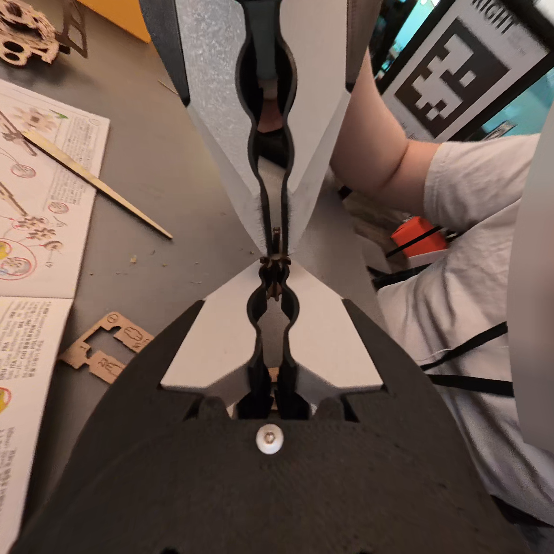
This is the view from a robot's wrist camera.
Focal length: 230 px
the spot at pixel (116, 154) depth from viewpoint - 0.177 m
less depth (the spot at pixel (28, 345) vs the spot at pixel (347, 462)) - the spot at pixel (347, 462)
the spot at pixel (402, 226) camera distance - 2.274 m
